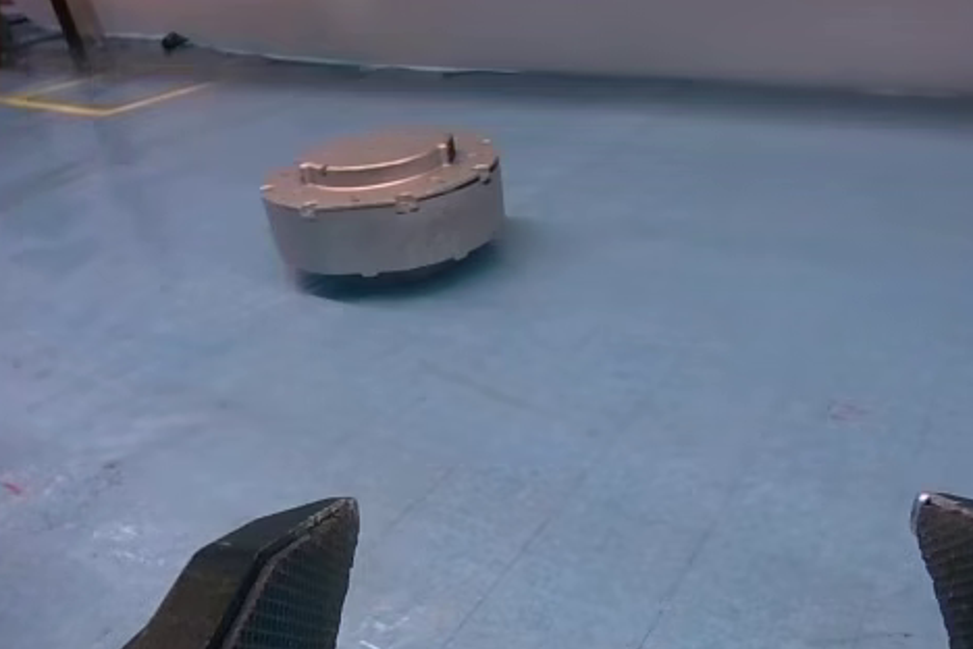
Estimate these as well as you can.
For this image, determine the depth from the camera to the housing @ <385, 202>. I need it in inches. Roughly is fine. 12 in.
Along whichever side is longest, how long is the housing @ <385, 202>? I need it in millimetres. 91 mm.
